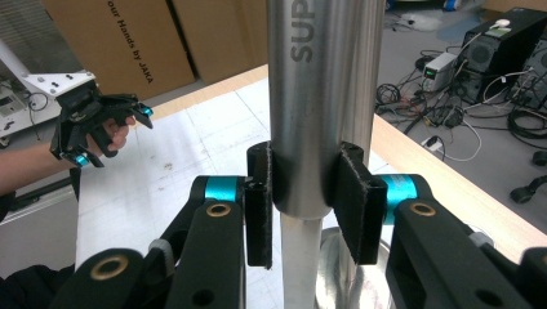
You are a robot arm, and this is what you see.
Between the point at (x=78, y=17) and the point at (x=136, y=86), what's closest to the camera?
the point at (x=78, y=17)
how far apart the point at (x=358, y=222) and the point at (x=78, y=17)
2.05 metres
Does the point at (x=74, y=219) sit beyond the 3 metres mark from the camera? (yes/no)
no
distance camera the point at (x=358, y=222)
0.08 metres
